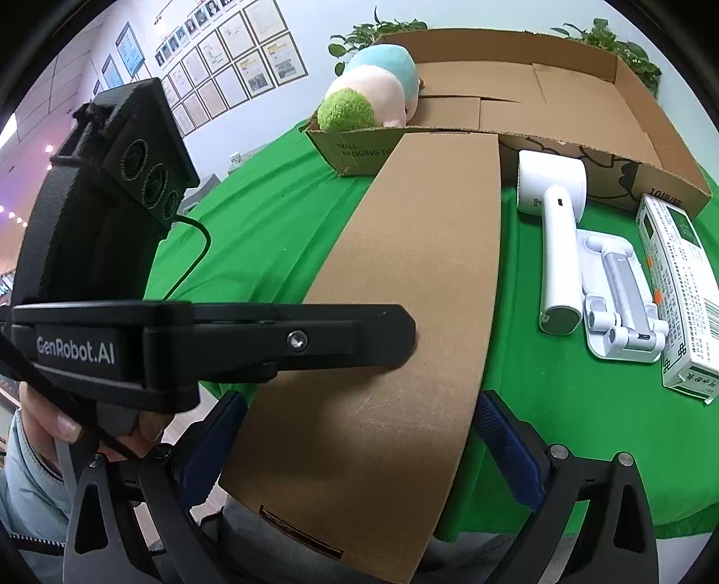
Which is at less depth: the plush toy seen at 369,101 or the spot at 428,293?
The spot at 428,293
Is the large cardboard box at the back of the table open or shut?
Open
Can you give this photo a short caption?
Gripper over a green-covered table with a cardboard box
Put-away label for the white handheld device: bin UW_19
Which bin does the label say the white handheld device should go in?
Bin UW_19
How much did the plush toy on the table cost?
I can't tell the plush toy's price from this photo.
